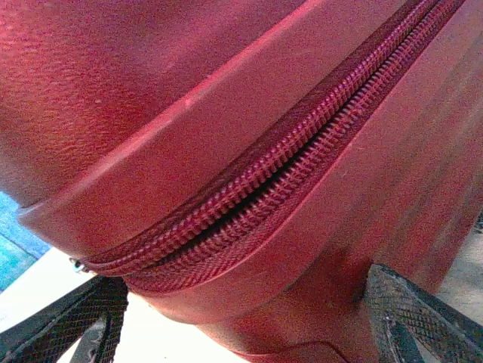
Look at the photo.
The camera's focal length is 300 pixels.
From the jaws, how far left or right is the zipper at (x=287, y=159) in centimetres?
1.1 right
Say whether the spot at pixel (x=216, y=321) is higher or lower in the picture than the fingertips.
lower
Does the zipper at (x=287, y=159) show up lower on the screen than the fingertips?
no
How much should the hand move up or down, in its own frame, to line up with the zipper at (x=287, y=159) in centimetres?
4.2 up
